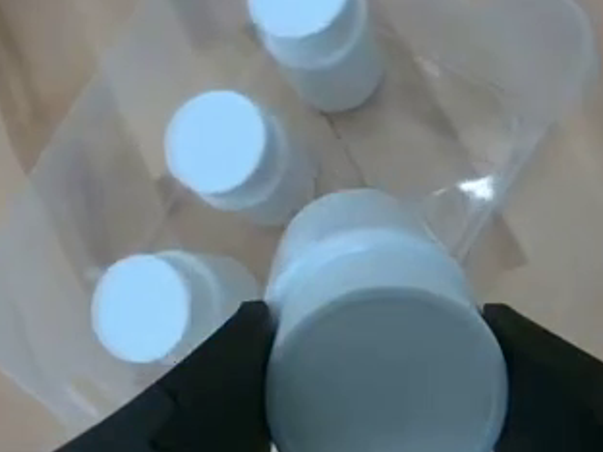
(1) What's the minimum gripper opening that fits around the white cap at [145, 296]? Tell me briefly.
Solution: The white cap at [145, 296]: about 4 centimeters.
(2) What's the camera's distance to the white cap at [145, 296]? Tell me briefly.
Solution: It's roughly 21 centimeters from the lens.
